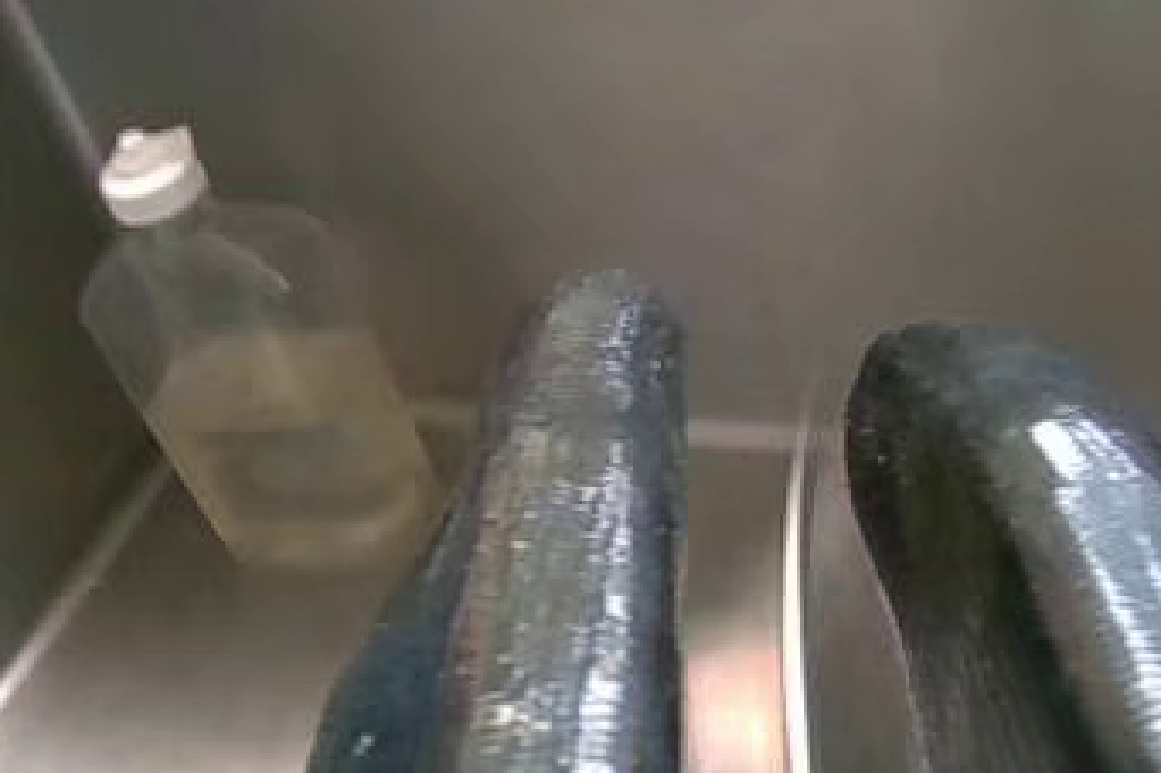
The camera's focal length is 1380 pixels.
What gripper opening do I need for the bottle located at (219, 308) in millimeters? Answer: 78 mm.
